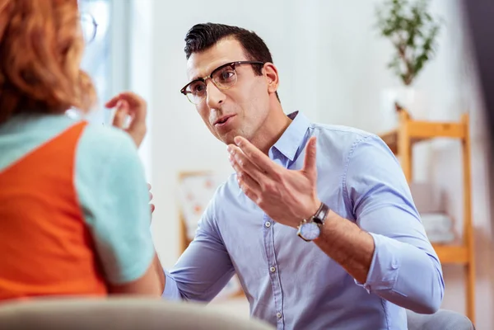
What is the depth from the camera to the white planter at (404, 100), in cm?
289.8
